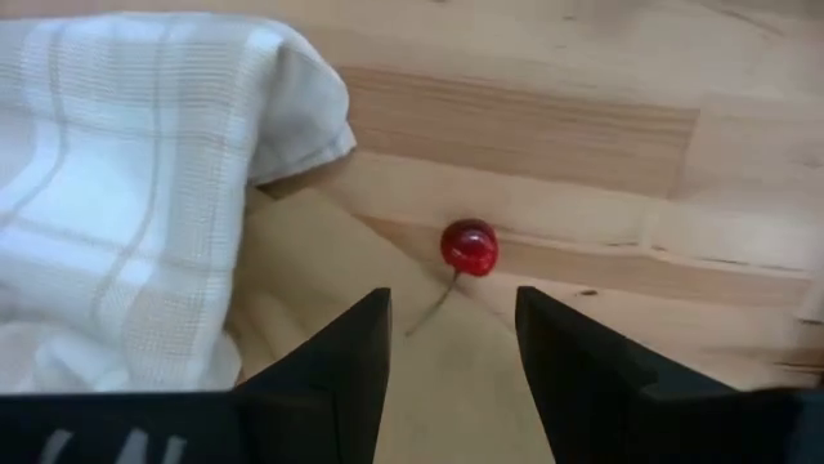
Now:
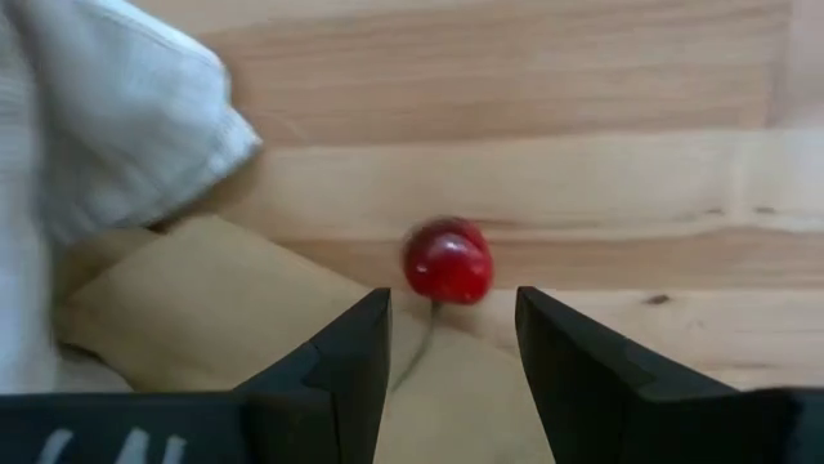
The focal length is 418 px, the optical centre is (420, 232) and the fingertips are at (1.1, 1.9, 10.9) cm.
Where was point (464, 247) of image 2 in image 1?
[483, 240]
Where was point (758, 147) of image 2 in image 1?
[663, 210]
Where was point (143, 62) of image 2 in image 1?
[314, 88]
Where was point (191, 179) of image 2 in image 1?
[303, 161]
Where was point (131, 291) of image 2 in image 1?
[265, 237]
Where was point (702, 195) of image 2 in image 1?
[626, 233]
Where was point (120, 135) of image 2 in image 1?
[276, 128]
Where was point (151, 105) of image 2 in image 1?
[308, 114]
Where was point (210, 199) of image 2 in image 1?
[309, 176]
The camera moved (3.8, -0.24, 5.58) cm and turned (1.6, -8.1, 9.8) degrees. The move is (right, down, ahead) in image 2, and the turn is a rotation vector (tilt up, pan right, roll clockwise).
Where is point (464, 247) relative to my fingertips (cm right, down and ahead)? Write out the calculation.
In image 1: (483, 240)
Lens distortion: small
Corrected for the turn = (483, 240) rotated by (-1.6, 8.1, -9.8) degrees = (546, 236)
Disparity in x = 546 - 464 = 82 px
Pixels from centre = 546 - 420 = 126 px
Depth = (focal length * move right - pixels from centre * move ahead) / disparity = (418 * 3.8 - 126 * 5.58) / 82 = (1588.4 - 703.08) / 82 = 885.32 / 82 = 10.8 cm
Right of the camera = (x - centre x) * depth / focal length = (464 - 420) * 10.8 / 418 = 1.1 cm
Down from the camera = (y - centre y) * depth / focal length = (247 - 232) * 10.8 / 418 = 0.4 cm
From the fingertips = (right, down, depth) - fingertips = (1.1, 0.4, 10.8) - (1.1, 1.9, 10.9) = (0.0, -1.5, -0.1) cm
Would the fingertips close on that exact spot? maybe
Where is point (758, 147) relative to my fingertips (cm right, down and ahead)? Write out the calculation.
In image 1: (663, 210)
Lens distortion: small
Corrected for the turn = (663, 210) rotated by (-1.6, 8.1, -9.8) degrees = (741, 170)
Disparity in y = 170 - 147 = 23 px
Pixels from centre = 170 - 232 = -62 px
Depth = (focal length * move down - pixels from centre * move ahead) / disparity = (418 * (-0.24) - (-62) * 5.58) / 23 = (-100.32 - (-345.96)) / 23 = 245.64 / 23 = 10.7 cm
Right of the camera = (x - centre x) * depth / focal length = (758 - 420) * 10.7 / 418 = 8.7 cm
Down from the camera = (y - centre y) * depth / focal length = (147 - 232) * 10.7 / 418 = -2.2 cm
From the fingertips = (right, down, depth) - fingertips = (8.7, -2.2, 10.7) - (1.1, 1.9, 10.9) = (7.6, -4.1, -0.2) cm
Would the fingertips close on that exact spot? no
